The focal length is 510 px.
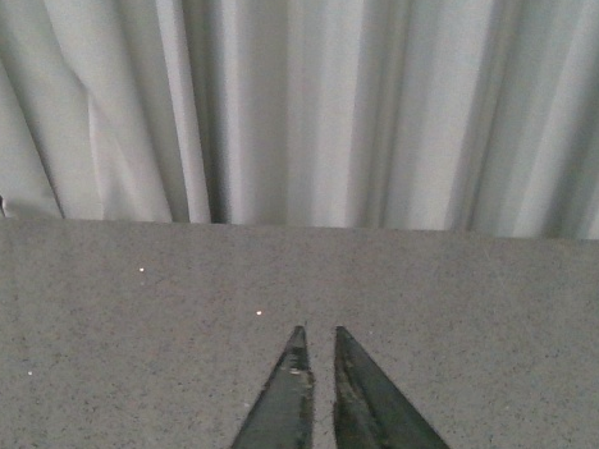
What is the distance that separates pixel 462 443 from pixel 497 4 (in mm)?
439

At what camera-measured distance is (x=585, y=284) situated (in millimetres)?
597

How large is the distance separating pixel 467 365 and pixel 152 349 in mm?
298

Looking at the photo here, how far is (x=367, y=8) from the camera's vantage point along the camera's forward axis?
556 mm

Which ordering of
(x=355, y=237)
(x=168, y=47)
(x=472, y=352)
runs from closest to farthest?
1. (x=472, y=352)
2. (x=168, y=47)
3. (x=355, y=237)

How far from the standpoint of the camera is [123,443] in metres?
0.394

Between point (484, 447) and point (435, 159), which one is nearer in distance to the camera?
point (484, 447)

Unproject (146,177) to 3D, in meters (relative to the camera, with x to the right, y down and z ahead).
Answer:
(-0.201, -0.062, 0.659)

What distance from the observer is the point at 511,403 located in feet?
1.464

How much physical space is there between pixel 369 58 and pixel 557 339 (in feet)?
1.174

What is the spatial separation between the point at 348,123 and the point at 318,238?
152 millimetres

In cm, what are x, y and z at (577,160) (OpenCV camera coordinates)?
(36.2, -8.4, 68.6)

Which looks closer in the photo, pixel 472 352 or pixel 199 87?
pixel 472 352

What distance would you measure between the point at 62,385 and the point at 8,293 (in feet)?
0.557

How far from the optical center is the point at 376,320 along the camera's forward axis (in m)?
0.533

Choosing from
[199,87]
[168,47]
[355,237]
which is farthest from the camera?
[355,237]

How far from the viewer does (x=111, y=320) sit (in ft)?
1.691

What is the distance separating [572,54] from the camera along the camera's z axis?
57.8 cm

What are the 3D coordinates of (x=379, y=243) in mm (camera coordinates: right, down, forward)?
(102, 25, 664)

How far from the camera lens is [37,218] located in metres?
0.686

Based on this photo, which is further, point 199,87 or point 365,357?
point 199,87

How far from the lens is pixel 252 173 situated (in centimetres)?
67.2

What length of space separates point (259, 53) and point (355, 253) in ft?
0.880
